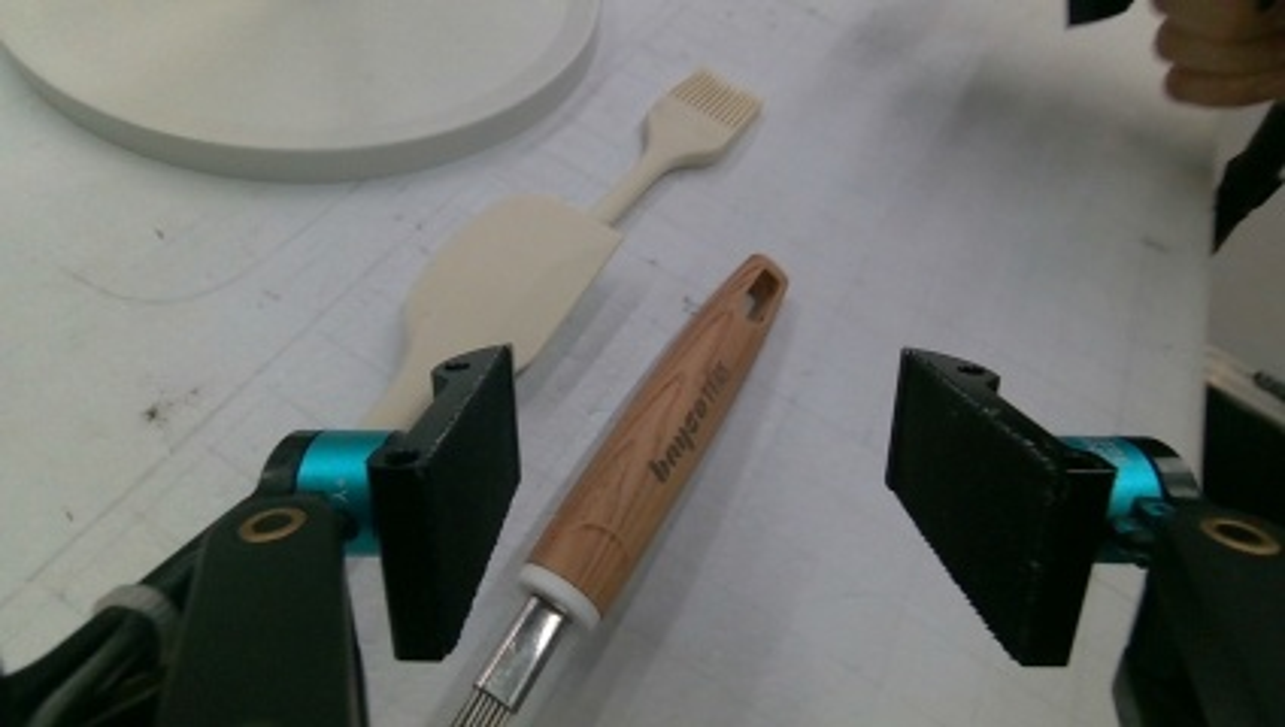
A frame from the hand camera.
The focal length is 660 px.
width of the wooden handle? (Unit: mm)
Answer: The true width of the wooden handle is 22 millimetres.
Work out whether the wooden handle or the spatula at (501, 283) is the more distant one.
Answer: Between the spatula at (501, 283) and the wooden handle, the one that lies farther from the camera is the spatula.
